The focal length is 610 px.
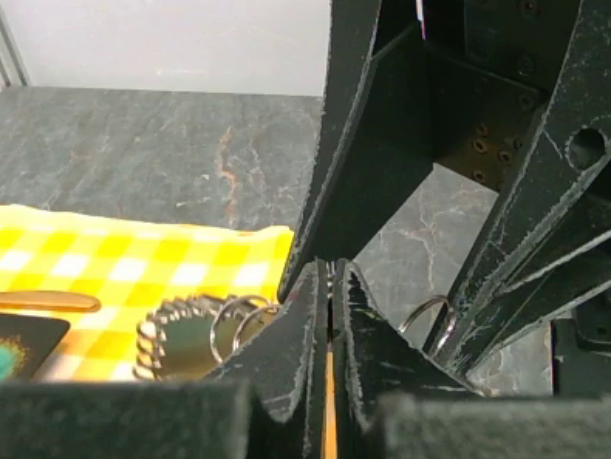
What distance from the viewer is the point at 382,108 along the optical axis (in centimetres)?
17.5

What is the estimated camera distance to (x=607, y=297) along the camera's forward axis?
0.391m

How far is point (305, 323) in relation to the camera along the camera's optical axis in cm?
10.6

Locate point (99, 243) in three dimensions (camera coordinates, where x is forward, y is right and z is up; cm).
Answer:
(52.1, -17.2, -1.1)

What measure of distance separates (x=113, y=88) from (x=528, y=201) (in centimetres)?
74.0

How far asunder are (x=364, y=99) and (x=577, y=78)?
2.33 inches

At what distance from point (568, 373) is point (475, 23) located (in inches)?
10.88

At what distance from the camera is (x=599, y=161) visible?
0.424 feet

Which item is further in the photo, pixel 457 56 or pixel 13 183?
pixel 13 183

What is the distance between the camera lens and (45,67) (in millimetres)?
860

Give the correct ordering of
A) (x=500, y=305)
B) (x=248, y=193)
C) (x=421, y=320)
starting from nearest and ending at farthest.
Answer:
(x=500, y=305) < (x=421, y=320) < (x=248, y=193)

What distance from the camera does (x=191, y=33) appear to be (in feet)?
2.500

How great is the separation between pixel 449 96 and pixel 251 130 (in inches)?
19.33

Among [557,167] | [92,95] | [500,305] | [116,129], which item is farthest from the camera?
[92,95]

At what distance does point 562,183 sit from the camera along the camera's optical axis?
0.134m

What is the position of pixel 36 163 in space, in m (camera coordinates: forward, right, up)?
(0.657, -0.285, 0.071)

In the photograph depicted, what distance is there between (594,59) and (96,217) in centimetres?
50.6

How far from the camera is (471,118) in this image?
0.187 m

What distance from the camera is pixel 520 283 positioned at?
0.512 ft

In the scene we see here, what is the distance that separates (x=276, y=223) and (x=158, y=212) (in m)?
0.112

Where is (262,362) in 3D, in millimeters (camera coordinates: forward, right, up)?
(89, -6, -19)

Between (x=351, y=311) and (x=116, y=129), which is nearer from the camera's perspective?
(x=351, y=311)

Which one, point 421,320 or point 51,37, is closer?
point 421,320
